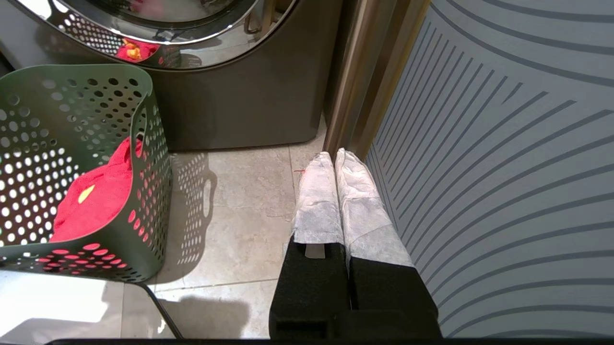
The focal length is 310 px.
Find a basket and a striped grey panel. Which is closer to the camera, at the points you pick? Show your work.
Basket: pixel (71, 95), depth ≈ 64.4 cm
Striped grey panel: pixel (503, 167), depth ≈ 20.9 cm
Comparison: 20.9 < 64.4
Closer: striped grey panel
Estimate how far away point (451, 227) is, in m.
0.268
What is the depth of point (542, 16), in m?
0.172
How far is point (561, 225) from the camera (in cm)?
17.5
